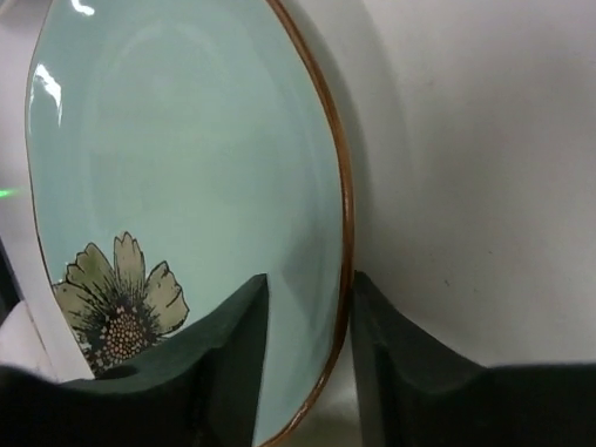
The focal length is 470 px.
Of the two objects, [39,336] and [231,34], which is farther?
[39,336]

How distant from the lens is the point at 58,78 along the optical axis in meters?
0.214

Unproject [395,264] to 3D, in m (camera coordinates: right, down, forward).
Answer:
(0.029, 0.012, 0.135)

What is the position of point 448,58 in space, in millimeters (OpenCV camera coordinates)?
(38, -42, 114)

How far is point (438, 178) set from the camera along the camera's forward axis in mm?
122

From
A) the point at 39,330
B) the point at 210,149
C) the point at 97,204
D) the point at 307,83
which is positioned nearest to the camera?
the point at 307,83

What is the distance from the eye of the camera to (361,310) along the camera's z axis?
0.109 m

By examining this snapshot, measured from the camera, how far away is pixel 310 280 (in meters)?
0.148

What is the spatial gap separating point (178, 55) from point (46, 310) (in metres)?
0.225

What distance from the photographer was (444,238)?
123 millimetres

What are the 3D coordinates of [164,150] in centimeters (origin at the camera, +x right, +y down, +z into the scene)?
(-5.1, -2.8, 18.3)

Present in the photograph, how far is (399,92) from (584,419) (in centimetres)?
10.7

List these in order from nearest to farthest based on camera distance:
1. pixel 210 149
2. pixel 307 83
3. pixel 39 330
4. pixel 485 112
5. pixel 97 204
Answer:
pixel 485 112
pixel 307 83
pixel 210 149
pixel 97 204
pixel 39 330

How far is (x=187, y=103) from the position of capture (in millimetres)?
169

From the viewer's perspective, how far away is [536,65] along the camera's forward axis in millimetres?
101

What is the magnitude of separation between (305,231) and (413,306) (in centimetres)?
4.0

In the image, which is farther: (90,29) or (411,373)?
(90,29)

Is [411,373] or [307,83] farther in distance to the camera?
[307,83]

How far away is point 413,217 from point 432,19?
5.2cm

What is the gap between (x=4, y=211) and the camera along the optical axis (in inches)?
13.16

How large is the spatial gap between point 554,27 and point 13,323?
384 mm

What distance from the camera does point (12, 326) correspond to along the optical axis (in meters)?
0.352

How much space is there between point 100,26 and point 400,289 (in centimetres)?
15.7
